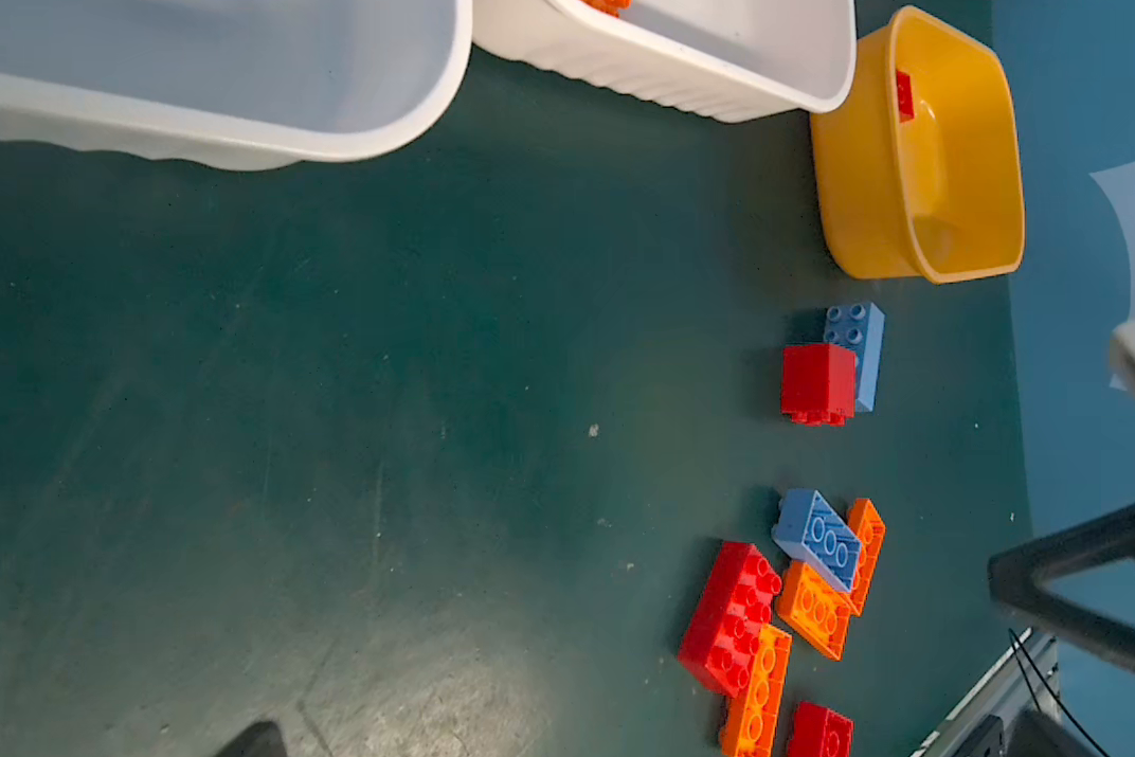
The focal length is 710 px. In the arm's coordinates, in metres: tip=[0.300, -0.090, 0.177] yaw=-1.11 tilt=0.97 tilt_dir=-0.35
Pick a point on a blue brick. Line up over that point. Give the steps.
Blue brick: pixel (869, 368)
Where the gripper would land: (236, 556)
Error right in the picture ≈ 0.340 m
Error up in the picture ≈ 0.064 m
Picture right, in the arm's axes = (cos(yaw), sin(yaw)) = (cos(-1.11), sin(-1.11)) = (0.445, -0.896)
Picture up, in the arm's axes = (-sin(yaw), cos(yaw)) = (0.896, 0.445)
Move = error right × picture right + error up × picture up = 0.340 × (0.445, -0.896) + 0.064 × (0.896, 0.445) = (0.209, -0.276) m
New position = tip + move = (0.300, -0.090) + (0.209, -0.276) = (0.509, -0.366) m
Length of the move = √(0.209² + (-0.276)²) = 0.346 m
Lined up already (within 0.02 m)? 0.346 ≥ 0.02, so no
